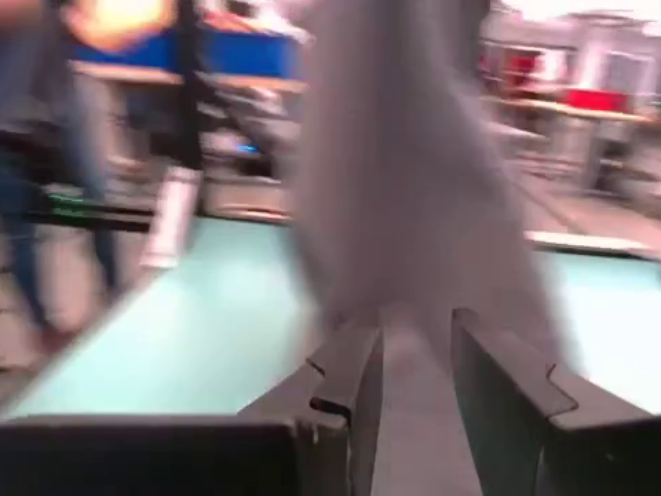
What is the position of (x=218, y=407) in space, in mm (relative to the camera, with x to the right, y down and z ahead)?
(-92, 132, 380)

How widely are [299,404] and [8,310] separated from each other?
2.225 m

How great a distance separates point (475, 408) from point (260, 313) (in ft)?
1.465

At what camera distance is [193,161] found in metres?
0.690

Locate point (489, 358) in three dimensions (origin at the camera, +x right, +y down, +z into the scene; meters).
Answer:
(0.028, 0.020, 0.076)

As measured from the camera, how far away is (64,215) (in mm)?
707

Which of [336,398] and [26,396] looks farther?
[26,396]

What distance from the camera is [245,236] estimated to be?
71.8cm

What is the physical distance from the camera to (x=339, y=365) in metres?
0.073

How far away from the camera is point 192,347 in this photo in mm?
452

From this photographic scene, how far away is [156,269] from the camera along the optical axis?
599 mm

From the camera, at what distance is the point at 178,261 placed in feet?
2.058

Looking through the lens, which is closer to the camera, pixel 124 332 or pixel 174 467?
pixel 174 467

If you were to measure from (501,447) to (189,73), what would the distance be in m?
0.682

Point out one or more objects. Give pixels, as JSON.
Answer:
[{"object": "towel", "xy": [397, 164]}]

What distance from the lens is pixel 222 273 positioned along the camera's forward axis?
1.962 ft

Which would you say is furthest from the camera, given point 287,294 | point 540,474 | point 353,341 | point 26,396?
point 287,294

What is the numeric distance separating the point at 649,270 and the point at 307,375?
0.793 meters
